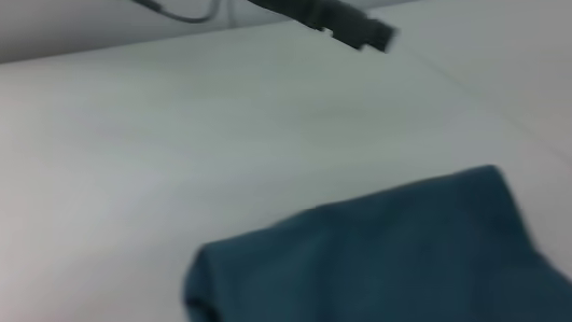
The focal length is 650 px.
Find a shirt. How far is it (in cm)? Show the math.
Pixel: (387, 271)
Edges: (196, 256), (543, 256)
Size in the image = 543 - 196 = 347 px
Physical size ~ 25.1 cm
Depth = focal length * physical size / size in the image = 650 * 25.1 / 347 = 47.0 cm
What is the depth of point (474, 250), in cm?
48.5
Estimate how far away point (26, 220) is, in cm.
54.3
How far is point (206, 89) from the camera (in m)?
0.740
